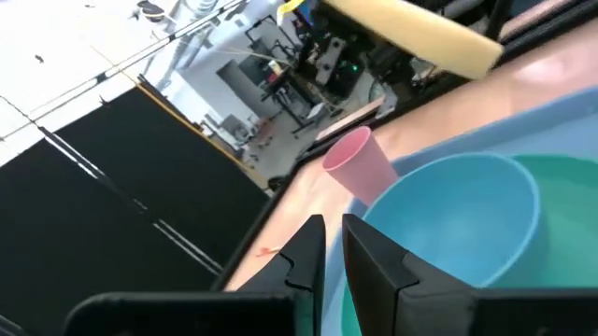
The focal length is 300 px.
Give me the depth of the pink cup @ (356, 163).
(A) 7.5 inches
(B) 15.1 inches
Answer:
B
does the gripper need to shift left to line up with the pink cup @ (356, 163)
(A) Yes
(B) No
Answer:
B
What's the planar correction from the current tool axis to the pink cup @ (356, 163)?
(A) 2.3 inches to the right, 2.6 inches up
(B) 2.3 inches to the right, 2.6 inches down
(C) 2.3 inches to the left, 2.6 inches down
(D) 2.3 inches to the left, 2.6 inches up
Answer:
B
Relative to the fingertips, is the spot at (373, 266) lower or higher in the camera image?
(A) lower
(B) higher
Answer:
A
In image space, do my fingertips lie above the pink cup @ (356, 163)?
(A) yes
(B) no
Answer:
B
